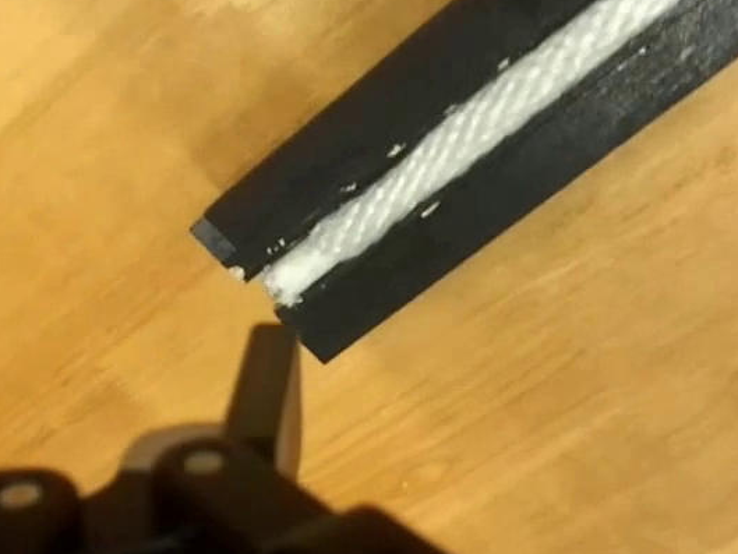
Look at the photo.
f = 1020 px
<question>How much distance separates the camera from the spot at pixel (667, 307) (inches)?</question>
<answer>Depth: 16 in.</answer>
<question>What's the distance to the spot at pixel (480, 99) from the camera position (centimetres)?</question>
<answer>I'd say 32 cm.</answer>
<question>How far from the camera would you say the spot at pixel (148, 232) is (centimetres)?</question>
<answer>The spot at pixel (148, 232) sits about 41 cm away.</answer>
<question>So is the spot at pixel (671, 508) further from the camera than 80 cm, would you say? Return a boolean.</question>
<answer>false</answer>
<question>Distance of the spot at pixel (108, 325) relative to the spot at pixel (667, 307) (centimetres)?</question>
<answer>Best guess: 23 cm.</answer>
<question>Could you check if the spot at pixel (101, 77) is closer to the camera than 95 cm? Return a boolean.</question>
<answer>true</answer>
